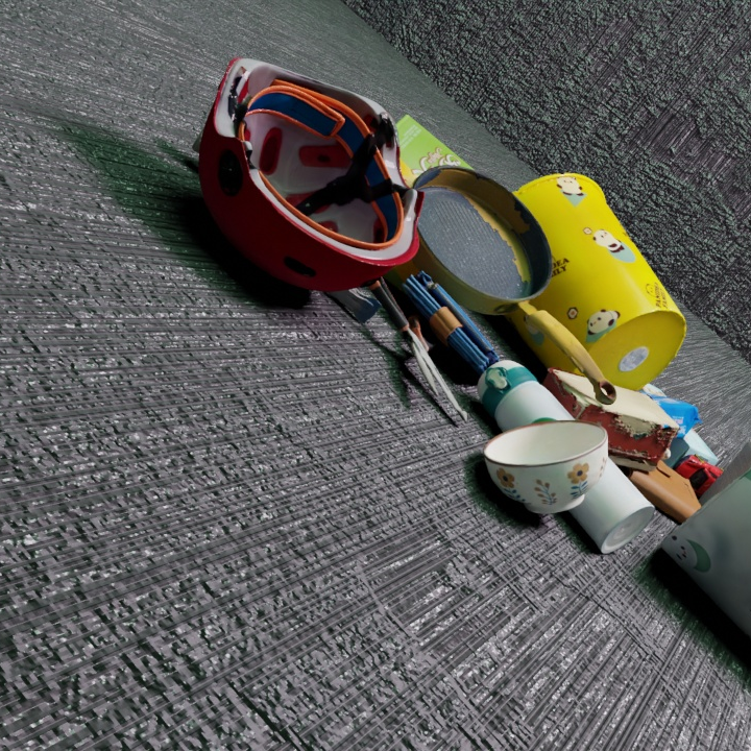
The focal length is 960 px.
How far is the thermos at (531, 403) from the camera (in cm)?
96.1
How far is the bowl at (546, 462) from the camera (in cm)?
87.1
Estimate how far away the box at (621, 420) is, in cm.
110.9
